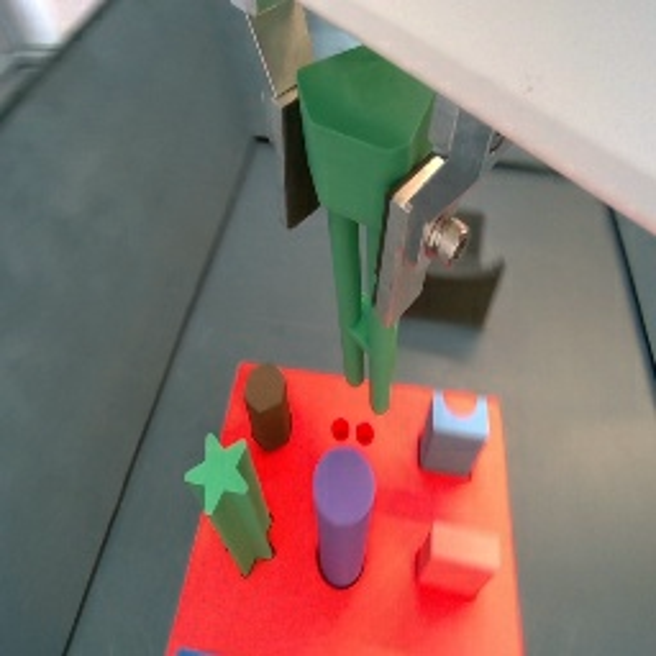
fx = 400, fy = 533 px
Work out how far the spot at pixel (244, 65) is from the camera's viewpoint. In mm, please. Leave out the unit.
597

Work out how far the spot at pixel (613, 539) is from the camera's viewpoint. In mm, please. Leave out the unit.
333

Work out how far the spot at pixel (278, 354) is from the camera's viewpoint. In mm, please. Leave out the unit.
431

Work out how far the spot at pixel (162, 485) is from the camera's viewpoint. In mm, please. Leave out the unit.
369

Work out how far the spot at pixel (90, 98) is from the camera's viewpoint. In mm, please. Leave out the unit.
421

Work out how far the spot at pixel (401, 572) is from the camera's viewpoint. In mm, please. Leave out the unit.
281

